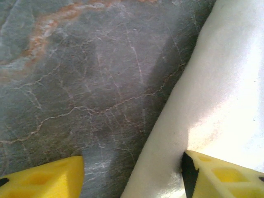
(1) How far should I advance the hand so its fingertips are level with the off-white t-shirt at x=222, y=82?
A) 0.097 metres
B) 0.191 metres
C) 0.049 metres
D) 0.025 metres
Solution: D)
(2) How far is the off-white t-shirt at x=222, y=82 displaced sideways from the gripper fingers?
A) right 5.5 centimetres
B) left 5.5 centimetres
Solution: A)
